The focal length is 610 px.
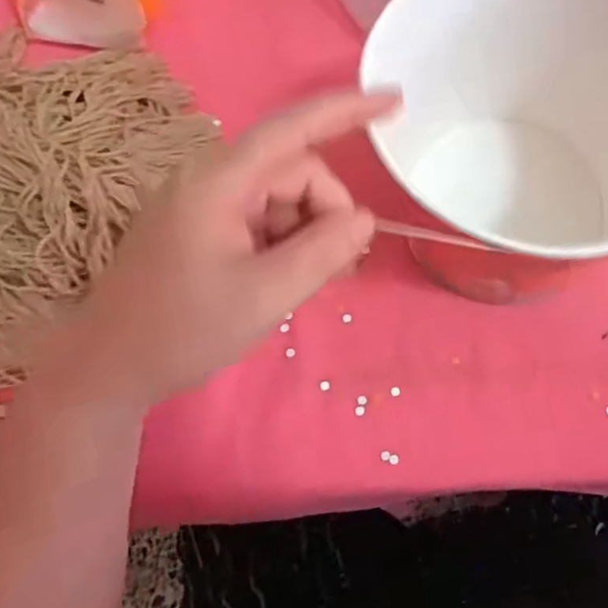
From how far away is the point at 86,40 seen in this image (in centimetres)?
46.0

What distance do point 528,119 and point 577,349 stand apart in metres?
0.146

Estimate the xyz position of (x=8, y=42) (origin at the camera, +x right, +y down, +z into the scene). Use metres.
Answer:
(-0.205, -0.191, 0.483)

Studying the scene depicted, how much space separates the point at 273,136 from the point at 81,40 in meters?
0.312

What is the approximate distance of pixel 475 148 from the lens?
0.368m

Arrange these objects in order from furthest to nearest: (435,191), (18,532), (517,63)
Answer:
(435,191) > (517,63) > (18,532)

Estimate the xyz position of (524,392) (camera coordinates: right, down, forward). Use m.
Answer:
(0.134, 0.053, 0.353)

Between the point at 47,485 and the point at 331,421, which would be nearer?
the point at 47,485

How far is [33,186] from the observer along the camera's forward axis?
1.161 ft

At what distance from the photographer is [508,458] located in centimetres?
35.2

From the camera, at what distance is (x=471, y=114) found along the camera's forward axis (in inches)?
13.93

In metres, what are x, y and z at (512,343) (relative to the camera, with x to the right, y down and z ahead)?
(0.128, 0.024, 0.356)

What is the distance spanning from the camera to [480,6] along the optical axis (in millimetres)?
305

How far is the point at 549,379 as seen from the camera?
0.350 meters

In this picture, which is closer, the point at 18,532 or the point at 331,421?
the point at 18,532

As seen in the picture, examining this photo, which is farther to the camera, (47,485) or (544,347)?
(544,347)

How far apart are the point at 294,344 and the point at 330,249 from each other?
16.0 cm

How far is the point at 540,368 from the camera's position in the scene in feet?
1.155

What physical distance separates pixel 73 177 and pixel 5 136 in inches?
1.85

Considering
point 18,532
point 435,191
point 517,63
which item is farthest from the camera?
point 435,191

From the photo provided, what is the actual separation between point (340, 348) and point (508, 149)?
0.537 feet

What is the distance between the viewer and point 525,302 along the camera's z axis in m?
0.356

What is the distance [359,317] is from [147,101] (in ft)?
0.654
